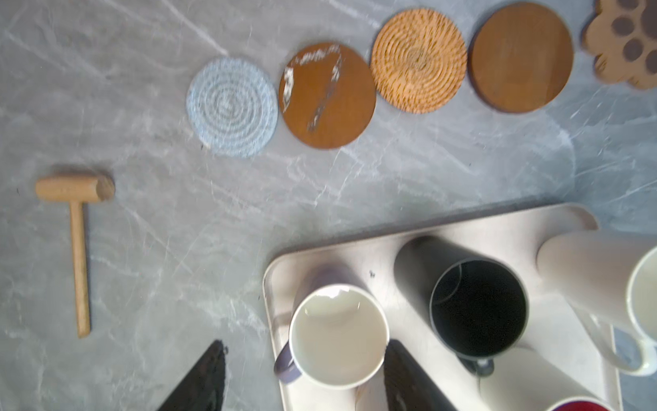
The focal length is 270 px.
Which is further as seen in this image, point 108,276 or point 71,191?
point 108,276

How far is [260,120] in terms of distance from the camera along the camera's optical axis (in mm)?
301

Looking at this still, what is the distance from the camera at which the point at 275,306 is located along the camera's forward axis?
0.318 m

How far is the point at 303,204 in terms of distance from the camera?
316 mm

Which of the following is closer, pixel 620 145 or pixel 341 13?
pixel 341 13

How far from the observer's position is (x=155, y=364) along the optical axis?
31.6 centimetres

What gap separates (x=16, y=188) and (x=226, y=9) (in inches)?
12.74

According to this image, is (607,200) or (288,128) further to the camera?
(607,200)

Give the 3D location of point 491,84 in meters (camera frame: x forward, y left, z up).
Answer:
(0.310, -0.178, 0.125)

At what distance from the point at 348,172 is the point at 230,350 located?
9.71 inches

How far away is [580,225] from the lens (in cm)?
33.2

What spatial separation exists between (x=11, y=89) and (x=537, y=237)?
25.31 inches

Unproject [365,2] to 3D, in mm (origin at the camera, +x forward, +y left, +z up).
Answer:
(309, -41, 217)

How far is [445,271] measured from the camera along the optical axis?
22.9cm

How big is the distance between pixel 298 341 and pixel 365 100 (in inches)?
9.68

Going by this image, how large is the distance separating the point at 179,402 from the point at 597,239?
0.362 meters

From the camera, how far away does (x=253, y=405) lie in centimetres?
32.5

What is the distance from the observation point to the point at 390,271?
325mm

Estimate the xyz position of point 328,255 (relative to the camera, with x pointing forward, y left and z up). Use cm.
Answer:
(31.8, 0.2, -5.5)

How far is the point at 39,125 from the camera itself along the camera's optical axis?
29.4 cm

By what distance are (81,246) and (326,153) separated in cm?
30.4
